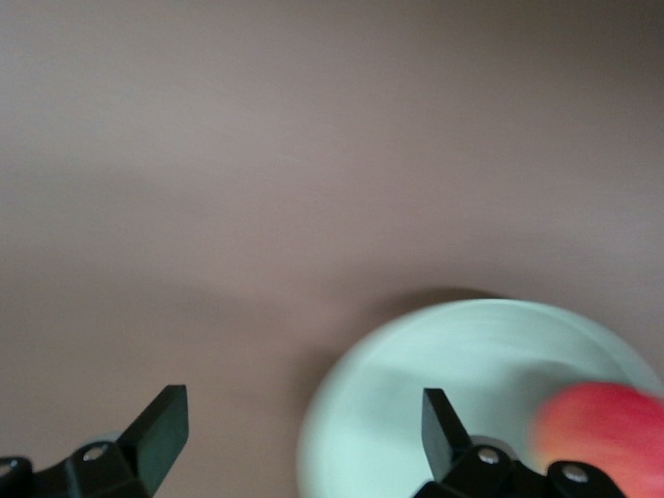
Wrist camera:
(1) Would a sideways shift to the camera's left take the gripper away from or toward the red fruit at pixel column 600, row 424?
A. away from B. toward
Solution: A
(2) To push the green plate at pixel column 499, row 355 aside, should the gripper travel along the right or left part of the frame?
A. left B. right
Solution: B
